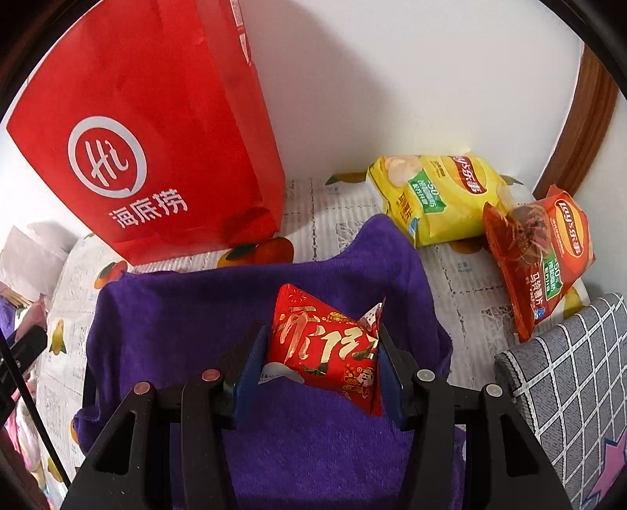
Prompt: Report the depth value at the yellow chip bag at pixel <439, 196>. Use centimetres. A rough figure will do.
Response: 19

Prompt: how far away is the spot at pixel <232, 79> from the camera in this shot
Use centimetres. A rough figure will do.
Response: 11

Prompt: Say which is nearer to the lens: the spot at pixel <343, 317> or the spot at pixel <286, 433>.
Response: spot at pixel <343, 317>

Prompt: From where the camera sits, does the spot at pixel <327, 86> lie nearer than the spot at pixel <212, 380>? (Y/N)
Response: N.

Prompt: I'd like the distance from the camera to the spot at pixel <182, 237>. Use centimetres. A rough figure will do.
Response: 21

